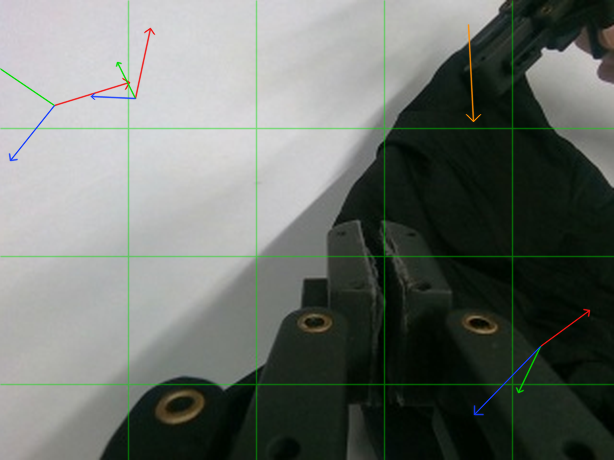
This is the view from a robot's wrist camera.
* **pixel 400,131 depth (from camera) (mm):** 219
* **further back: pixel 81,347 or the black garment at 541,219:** black garment at 541,219
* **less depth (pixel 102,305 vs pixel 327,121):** pixel 102,305
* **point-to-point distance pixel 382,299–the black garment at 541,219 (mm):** 177
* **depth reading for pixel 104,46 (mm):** 222
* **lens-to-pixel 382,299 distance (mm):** 85
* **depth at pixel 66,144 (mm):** 183
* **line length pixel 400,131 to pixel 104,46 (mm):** 160
